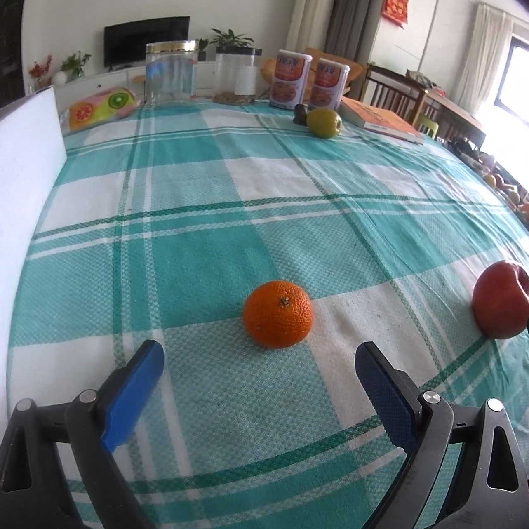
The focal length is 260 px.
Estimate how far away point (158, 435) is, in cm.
9.1
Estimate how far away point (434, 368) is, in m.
0.125
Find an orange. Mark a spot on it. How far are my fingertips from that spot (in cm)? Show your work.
Where the fingertips would meet: pixel (257, 339), depth ≈ 13.1 cm
Orange: pixel (278, 315), depth ≈ 11.3 cm
Ahead = object depth - fingertip depth = 11.3 - 13.1 = -1.8 cm
Right of the fingertips ≈ 0.9 cm
Down from the fingertips ≈ -1.6 cm
Straight-line distance = √(ahead² + right² + down²) = √((-1.8)² + 0.9² + (-1.6)²) = 2.6 cm
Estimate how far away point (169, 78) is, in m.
0.312
